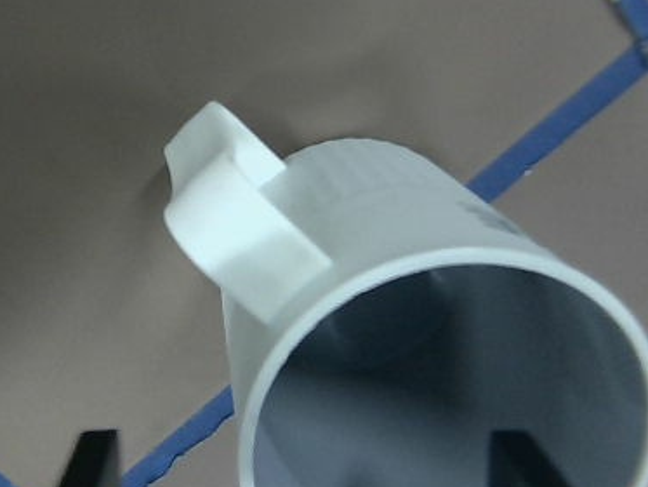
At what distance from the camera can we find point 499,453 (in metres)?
0.152

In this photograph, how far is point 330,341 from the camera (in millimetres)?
256

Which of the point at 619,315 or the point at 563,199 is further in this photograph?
the point at 563,199

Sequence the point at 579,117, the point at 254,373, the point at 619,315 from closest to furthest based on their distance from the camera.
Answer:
the point at 254,373 < the point at 619,315 < the point at 579,117

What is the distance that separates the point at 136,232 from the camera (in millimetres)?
243

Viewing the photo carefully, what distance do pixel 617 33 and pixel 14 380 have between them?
0.711 ft

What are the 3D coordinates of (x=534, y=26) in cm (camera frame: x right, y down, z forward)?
(6.3, -6.5, 24.5)

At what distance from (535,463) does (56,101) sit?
158 mm

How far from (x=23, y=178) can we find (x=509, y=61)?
0.151m

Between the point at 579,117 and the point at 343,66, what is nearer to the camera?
the point at 343,66

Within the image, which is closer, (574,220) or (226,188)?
(226,188)

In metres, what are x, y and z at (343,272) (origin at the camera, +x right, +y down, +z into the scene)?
(0.004, 0.006, 0.167)

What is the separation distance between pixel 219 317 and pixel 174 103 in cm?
7.2

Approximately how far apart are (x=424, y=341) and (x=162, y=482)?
102 mm

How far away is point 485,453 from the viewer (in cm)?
21.9

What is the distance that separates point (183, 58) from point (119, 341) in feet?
0.305

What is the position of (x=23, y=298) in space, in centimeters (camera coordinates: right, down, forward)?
(-9.3, 1.7, 24.3)

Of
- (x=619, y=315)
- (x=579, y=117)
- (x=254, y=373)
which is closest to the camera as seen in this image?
(x=254, y=373)

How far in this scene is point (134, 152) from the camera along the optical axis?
23.4 cm

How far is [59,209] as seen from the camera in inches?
9.28

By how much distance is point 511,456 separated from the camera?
0.148 m

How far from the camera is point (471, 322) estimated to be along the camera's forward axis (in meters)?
0.245

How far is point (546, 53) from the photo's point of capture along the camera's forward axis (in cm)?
24.9
